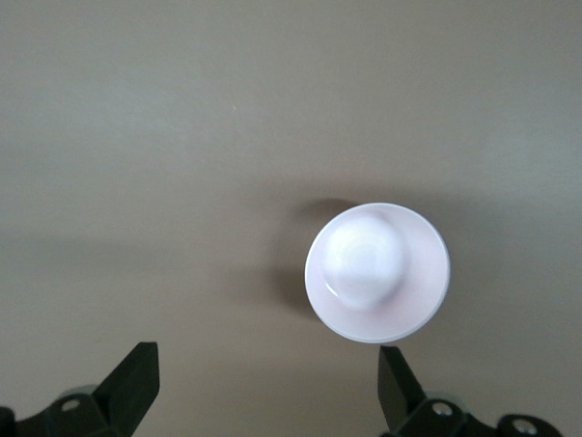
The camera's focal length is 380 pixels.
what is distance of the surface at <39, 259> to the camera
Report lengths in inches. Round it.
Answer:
14 in, roughly.
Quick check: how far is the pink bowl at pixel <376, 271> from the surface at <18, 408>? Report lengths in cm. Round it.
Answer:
Estimated: 38 cm.
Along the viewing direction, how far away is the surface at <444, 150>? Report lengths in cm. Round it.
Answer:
Estimated at 34 cm.
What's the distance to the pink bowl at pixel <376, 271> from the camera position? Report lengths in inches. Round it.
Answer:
Around 14 in.
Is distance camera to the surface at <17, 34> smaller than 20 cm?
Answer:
no
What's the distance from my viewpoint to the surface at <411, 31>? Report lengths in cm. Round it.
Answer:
The camera is 32 cm from the surface at <411, 31>.
